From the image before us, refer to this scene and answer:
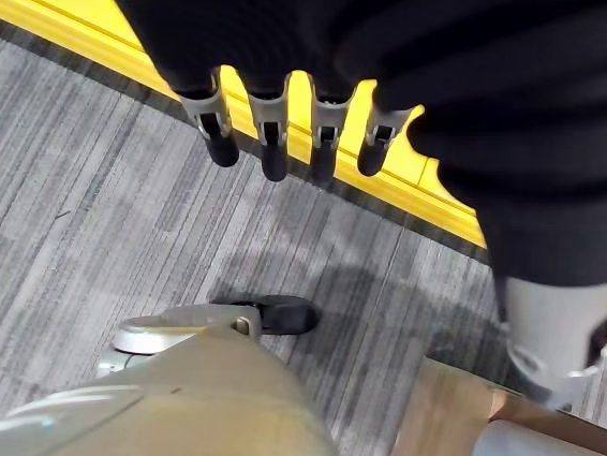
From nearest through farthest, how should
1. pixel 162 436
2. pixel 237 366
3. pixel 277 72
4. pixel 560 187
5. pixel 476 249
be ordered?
pixel 560 187, pixel 277 72, pixel 162 436, pixel 237 366, pixel 476 249

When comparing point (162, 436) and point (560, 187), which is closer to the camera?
point (560, 187)

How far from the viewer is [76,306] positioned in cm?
53.2

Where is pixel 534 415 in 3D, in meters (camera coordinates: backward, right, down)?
(-0.398, 0.288, 0.234)

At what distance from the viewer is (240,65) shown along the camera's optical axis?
8.3cm

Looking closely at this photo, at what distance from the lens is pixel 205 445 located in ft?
0.35

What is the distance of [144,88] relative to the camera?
60.5 cm

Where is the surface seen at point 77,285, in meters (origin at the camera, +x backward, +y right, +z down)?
(-0.537, -0.363, 0.094)

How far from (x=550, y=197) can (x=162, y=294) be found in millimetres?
575

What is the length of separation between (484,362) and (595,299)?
0.65 metres

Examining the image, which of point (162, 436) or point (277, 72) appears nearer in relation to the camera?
point (277, 72)

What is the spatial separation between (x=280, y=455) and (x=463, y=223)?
0.42m

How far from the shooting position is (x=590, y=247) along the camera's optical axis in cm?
7.1

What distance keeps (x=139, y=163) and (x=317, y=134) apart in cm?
51.7

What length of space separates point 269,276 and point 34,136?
44.4 cm

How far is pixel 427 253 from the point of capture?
63.8 cm

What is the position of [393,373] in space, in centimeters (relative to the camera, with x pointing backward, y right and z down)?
(-58.6, 16.2, 26.5)

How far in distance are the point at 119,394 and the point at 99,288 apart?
47.5cm

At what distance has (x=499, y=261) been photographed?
89mm

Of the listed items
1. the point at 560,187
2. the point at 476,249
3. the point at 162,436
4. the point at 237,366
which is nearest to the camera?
the point at 560,187

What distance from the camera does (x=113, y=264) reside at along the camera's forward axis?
550mm

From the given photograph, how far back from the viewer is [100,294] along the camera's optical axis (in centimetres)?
54.0
